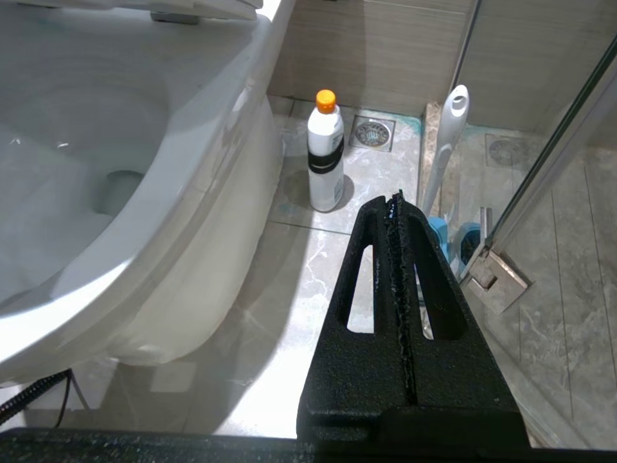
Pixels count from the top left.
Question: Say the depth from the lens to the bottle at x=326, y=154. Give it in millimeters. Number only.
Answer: 682

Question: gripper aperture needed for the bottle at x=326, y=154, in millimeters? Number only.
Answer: 61

